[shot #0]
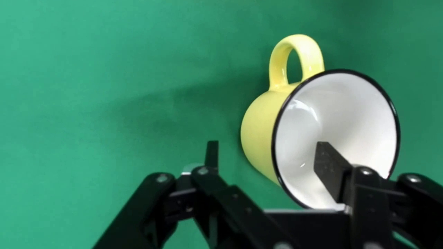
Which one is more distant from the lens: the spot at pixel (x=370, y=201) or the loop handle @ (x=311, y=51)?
loop handle @ (x=311, y=51)
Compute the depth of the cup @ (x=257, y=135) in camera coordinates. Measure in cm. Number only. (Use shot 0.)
18.6
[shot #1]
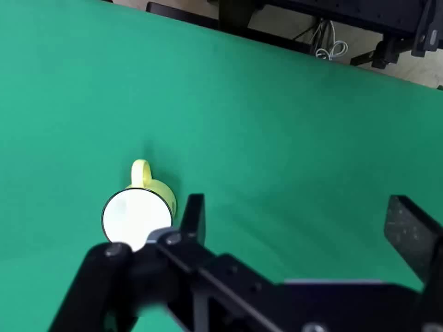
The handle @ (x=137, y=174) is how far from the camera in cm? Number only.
46.7
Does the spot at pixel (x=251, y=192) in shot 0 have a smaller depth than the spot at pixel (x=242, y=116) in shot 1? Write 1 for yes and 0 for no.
1
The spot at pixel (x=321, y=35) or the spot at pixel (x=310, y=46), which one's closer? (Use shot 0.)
spot at pixel (x=310, y=46)
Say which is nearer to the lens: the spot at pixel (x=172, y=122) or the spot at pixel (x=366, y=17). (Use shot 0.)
spot at pixel (x=172, y=122)
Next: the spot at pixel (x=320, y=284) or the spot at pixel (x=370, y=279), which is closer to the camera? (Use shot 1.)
spot at pixel (x=320, y=284)
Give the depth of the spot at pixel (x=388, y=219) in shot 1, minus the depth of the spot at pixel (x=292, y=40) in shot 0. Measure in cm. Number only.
-3.1
